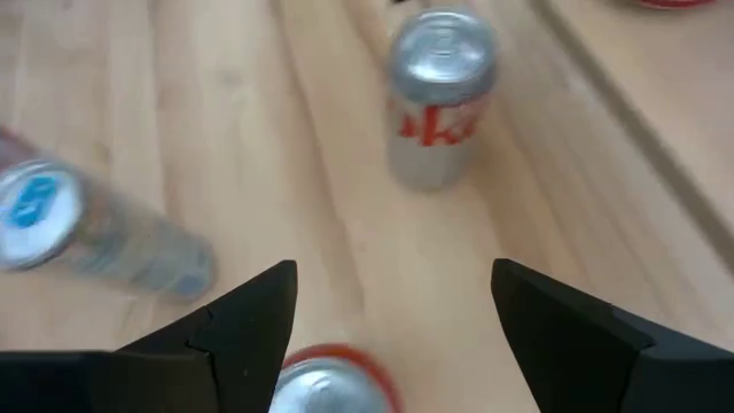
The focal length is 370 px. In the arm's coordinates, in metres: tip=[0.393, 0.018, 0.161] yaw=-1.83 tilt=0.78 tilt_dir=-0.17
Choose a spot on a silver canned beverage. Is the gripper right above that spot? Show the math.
Silver canned beverage: at (75, 228)
Where the gripper would land: (399, 330)
Gap right in the picture ≈ -0.142 m
Gap up in the picture ≈ 0.030 m
Picture right, in the arm's axes = (cos(yaw), sin(yaw)) = (cos(-1.83), sin(-1.83)) = (-0.256, -0.967)
Picture up, in the arm's axes = (-sin(yaw), cos(yaw)) = (0.967, -0.256)
Move = gap right × picture right + gap up × picture up = -0.142 × (-0.256, -0.967) + 0.030 × (0.967, -0.256) = (0.065, 0.130) m
Target = tip + move = (0.393, 0.018) + (0.065, 0.130) = (0.458, 0.148) m
Length of the move = √(0.065² + 0.130²) = 0.145 m
Lined up (within 0.02 m)? 0.145 ≥ 0.02, so no
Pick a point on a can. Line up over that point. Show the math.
Can: at (442, 64)
Where the gripper would land: (399, 330)
Gap right in the picture ≈ 0.027 m
Gap up in the picture ≈ 0.122 m
Picture right, in the arm's axes = (cos(yaw), sin(yaw)) = (cos(-1.83), sin(-1.83)) = (-0.256, -0.967)
Picture up, in the arm's axes = (-sin(yaw), cos(yaw)) = (0.967, -0.256)
Move = gap right × picture right + gap up × picture up = 0.027 × (-0.256, -0.967) + 0.122 × (0.967, -0.256) = (0.111, -0.057) m
Target = tip + move = (0.393, 0.018) + (0.111, -0.057) = (0.504, -0.039) m
Length of the move = √(0.111² + (-0.057)²) = 0.125 m
Lined up to begin with (within 0.02 m)? 0.125 ≥ 0.02, so no
